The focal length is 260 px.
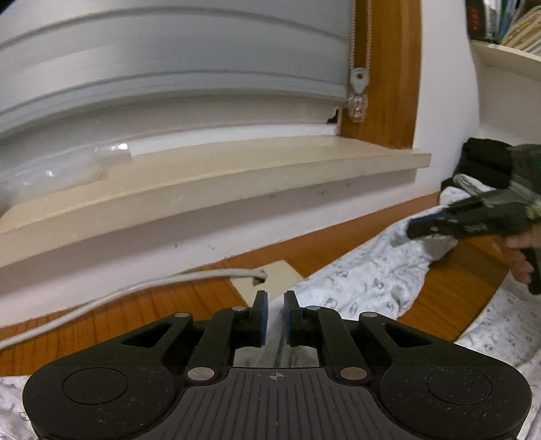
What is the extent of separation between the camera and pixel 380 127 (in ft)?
1.199

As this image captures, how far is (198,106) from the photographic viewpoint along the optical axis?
28.2 centimetres

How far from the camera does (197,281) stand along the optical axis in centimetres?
24.9

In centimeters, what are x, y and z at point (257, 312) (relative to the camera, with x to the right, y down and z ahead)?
(-0.5, 3.6, 9.7)

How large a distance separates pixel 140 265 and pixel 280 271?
0.145 m

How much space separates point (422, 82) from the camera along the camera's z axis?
15.29 inches

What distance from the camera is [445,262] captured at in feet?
0.917

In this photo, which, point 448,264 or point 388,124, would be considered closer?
point 448,264

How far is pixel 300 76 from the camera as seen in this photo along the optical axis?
1.043 feet

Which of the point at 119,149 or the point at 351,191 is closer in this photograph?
the point at 119,149

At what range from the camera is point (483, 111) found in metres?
0.601

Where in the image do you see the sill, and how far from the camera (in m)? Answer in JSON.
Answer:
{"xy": [219, 177], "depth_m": 0.201}

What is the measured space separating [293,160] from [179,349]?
0.206 meters

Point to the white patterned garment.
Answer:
(372,285)

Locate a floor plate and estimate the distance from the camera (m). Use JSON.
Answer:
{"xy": [271, 280], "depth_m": 0.256}

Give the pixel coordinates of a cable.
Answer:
(132, 287)

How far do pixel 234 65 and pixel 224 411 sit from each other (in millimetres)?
318

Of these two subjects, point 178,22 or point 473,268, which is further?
point 473,268

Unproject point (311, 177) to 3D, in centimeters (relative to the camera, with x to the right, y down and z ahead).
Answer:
(4.1, -4.3, 25.5)

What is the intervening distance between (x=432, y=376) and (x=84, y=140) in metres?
0.324

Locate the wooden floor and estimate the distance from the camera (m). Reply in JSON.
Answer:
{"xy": [441, 299], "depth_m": 0.222}

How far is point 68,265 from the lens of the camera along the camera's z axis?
0.611 ft
